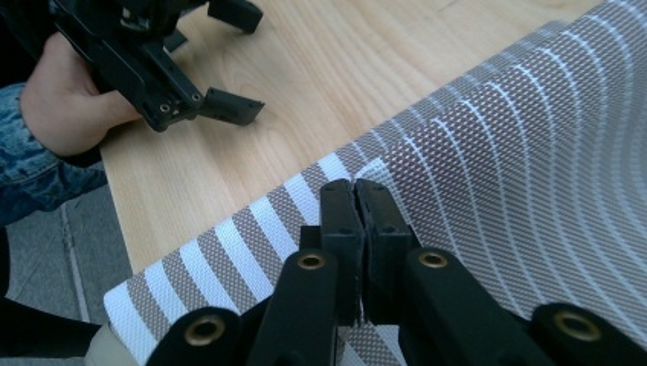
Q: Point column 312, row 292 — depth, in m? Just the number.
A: 0.061
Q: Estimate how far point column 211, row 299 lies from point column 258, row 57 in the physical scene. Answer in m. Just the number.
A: 0.198
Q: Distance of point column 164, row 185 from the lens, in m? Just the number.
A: 0.244
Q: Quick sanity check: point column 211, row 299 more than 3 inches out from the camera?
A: yes
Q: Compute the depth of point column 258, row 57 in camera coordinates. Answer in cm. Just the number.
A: 28.1
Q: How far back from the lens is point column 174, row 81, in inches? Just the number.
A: 8.1
